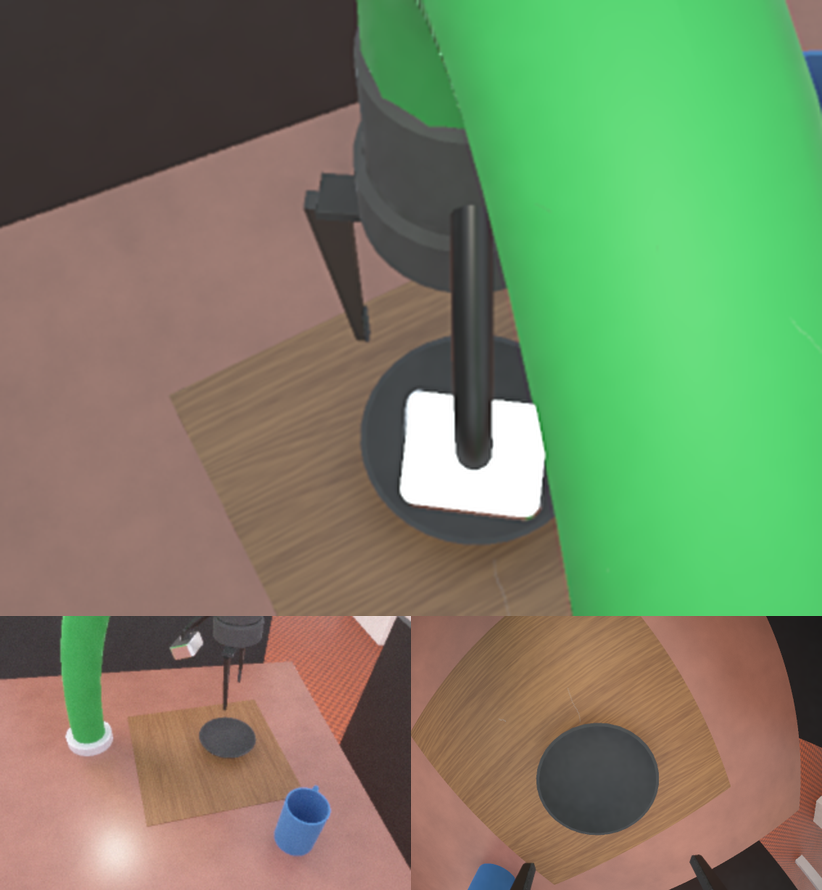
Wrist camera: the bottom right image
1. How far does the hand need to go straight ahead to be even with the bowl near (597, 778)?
121 mm forward.
